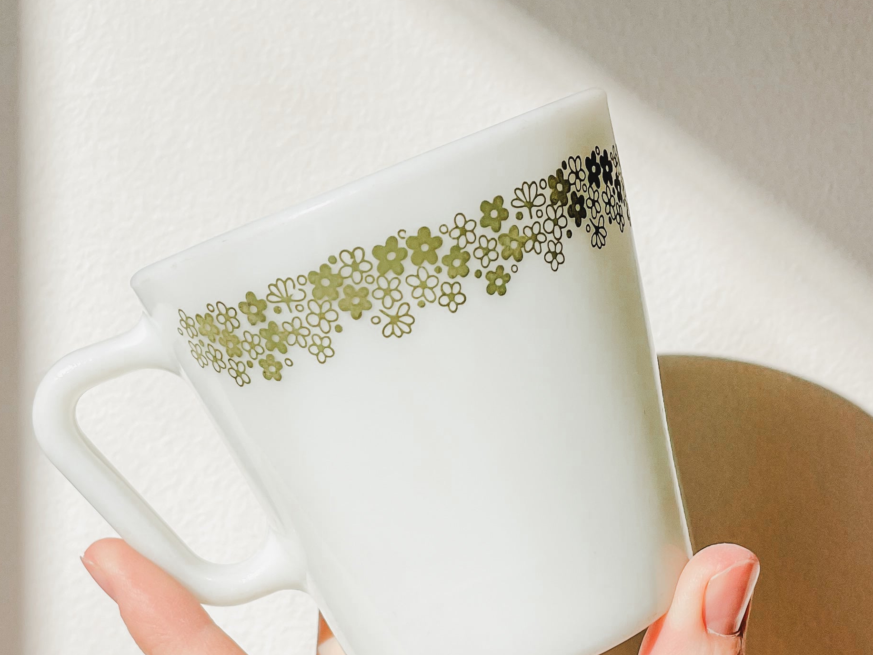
<question>What's the minimum gripper opening that fits around the mug handle?</question>
<answer>27 millimeters</answer>
<question>In this picture, how far from the camera is the mug handle?</question>
<answer>247 millimeters</answer>
<question>Say the depth of the white ceramic mug at pixel (x=426, y=409).</question>
<answer>213 millimeters</answer>
<question>How far apart, point to point, are the white ceramic mug at pixel (x=426, y=409) and the mug handle at pixel (x=124, y=493)?</question>
<answer>63 millimeters</answer>
